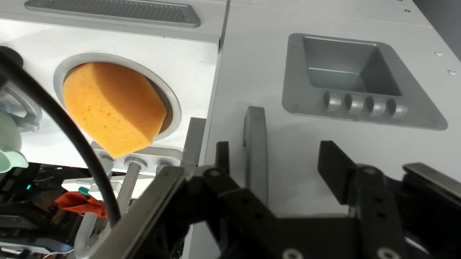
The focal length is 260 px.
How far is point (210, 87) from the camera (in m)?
0.32
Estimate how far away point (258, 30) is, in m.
0.29
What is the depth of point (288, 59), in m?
0.26
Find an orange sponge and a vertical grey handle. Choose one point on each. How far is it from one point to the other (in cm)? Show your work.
Orange sponge: pixel (113, 105), depth: about 29.6 cm
Vertical grey handle: pixel (258, 154), depth: about 16.2 cm
Difference across the image: about 15.4 cm
Depth difference = 29.6 - 16.2 = 13.4 cm
Straight-line distance = sqrt(difference across the image^2 + depth difference^2) = sqrt(15.4^2 + 13.4^2) = 20.4 cm
